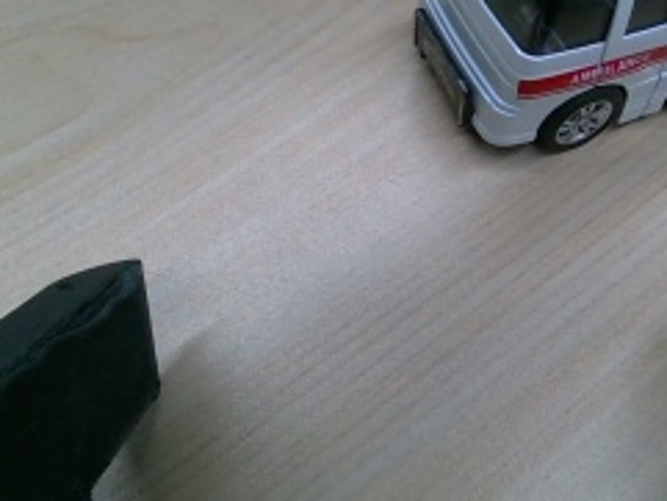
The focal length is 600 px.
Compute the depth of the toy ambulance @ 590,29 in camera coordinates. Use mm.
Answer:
92 mm
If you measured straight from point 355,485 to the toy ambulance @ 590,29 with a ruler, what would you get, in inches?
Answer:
3.2 in
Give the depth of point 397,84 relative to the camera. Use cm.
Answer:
12.8 cm
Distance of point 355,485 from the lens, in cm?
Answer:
9.4 cm
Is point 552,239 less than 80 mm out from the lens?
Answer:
no
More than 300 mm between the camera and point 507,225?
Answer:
no
